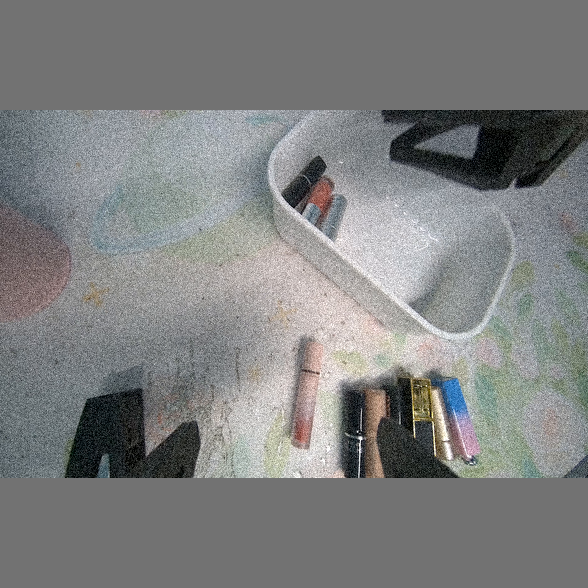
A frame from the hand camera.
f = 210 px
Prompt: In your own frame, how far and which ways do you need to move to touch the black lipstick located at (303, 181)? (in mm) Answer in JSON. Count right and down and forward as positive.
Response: {"right_mm": 19, "down_mm": -101, "forward_mm": 209}

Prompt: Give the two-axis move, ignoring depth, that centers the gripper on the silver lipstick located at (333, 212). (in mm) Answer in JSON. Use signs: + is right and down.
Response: {"right_mm": 53, "down_mm": -71}

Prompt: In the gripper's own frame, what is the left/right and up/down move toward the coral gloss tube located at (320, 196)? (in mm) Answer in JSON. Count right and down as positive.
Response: {"right_mm": 37, "down_mm": -87}

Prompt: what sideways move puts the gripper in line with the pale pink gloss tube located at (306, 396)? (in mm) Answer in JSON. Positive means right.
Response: {"right_mm": 19}

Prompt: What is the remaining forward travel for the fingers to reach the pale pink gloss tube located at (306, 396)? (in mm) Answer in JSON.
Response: {"estimate_mm": 81}

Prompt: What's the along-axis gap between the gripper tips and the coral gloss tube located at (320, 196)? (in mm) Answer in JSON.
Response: {"estimate_mm": 199}

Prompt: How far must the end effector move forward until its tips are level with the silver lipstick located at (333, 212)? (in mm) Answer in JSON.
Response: {"estimate_mm": 191}

